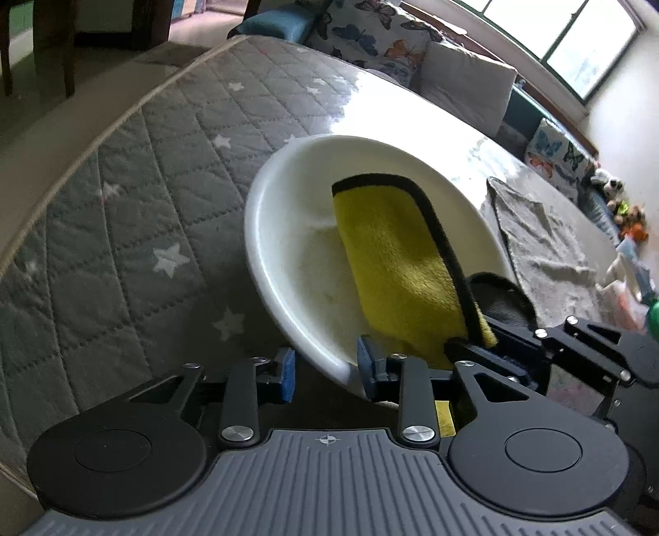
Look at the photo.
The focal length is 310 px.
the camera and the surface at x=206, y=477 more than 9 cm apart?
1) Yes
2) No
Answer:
2
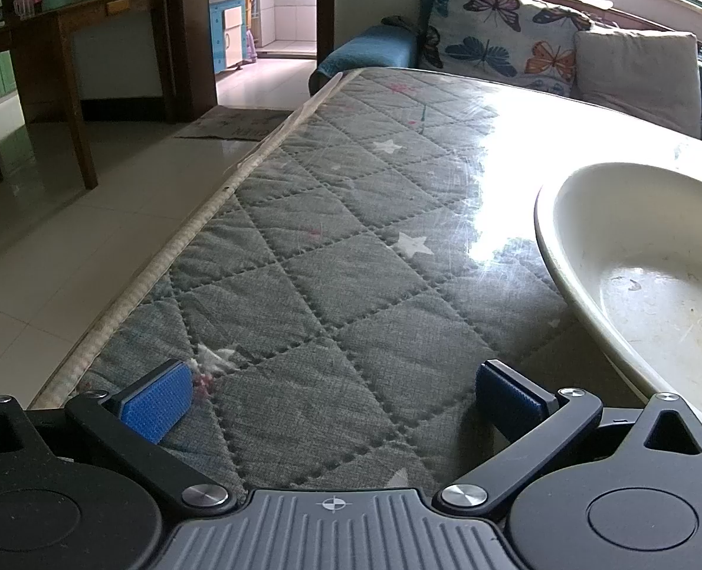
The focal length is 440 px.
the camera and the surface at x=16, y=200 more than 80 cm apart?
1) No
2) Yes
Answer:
2
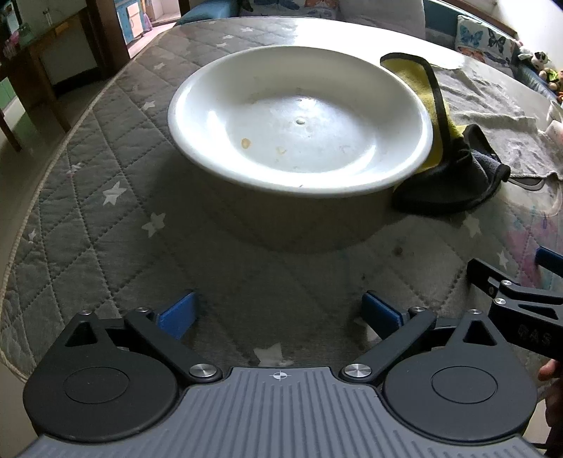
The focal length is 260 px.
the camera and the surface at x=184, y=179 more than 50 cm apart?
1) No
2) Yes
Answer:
1
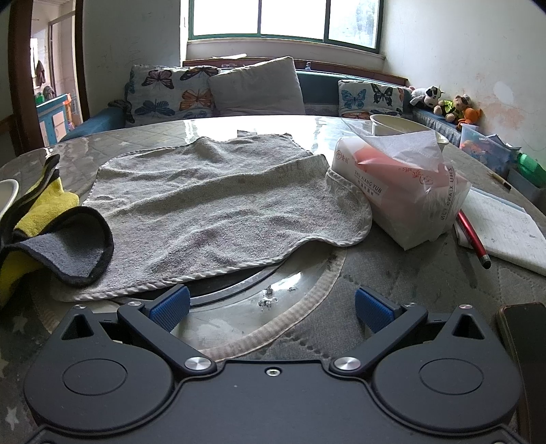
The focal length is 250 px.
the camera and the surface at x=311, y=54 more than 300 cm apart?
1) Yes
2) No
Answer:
2
